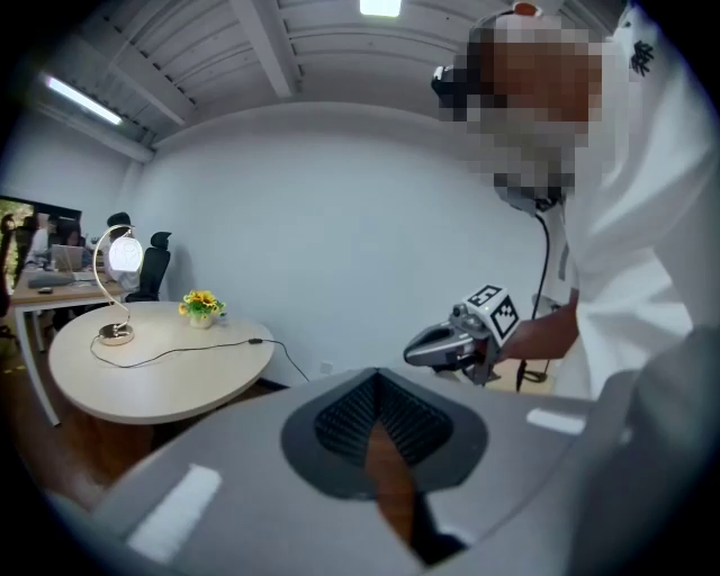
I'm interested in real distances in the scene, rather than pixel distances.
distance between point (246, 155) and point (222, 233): 776 mm
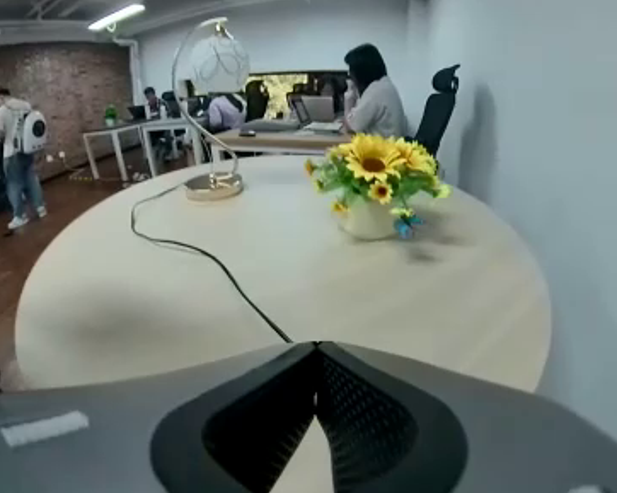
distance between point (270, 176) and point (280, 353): 661 mm
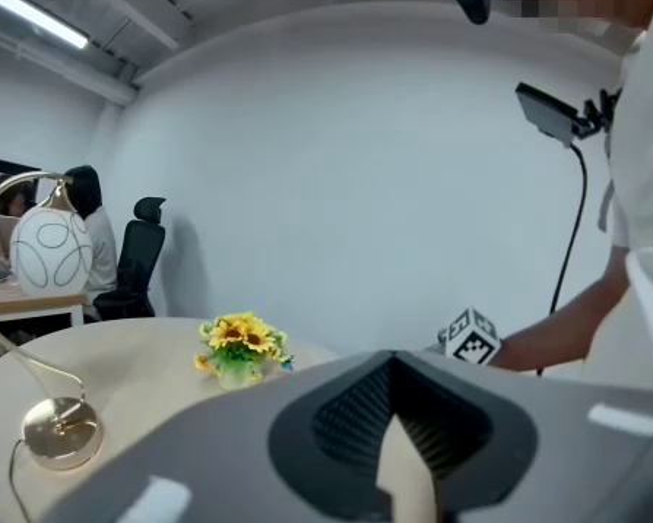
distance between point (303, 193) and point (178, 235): 1083 mm
